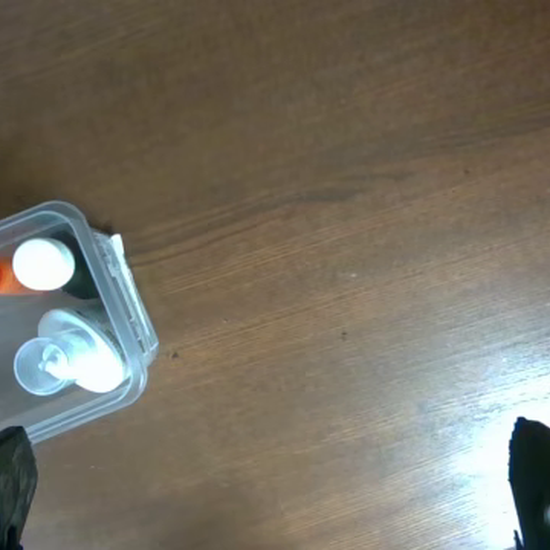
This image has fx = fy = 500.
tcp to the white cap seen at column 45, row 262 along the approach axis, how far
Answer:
0.186 m
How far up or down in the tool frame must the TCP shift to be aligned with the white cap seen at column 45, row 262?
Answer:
0.040 m down
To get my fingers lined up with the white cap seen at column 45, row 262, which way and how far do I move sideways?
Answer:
0.119 m left
